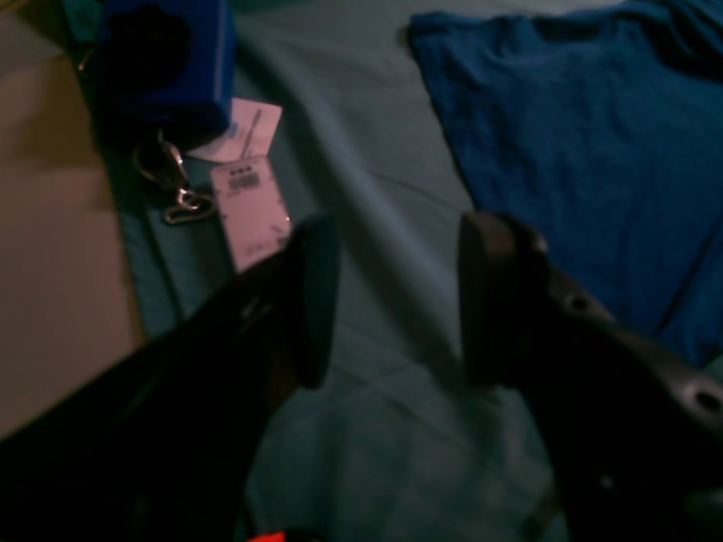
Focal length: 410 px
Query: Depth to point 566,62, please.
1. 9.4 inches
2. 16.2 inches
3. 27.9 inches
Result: 2. 16.2 inches
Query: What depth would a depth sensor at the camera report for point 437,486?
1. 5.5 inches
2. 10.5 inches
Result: 2. 10.5 inches
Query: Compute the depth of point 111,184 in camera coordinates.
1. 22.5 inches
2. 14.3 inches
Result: 2. 14.3 inches
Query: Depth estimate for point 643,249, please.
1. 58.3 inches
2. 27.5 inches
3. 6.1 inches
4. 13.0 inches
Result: 4. 13.0 inches
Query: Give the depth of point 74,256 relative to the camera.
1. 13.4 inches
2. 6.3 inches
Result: 1. 13.4 inches
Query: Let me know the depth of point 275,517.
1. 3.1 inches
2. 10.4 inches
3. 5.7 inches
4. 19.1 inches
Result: 2. 10.4 inches
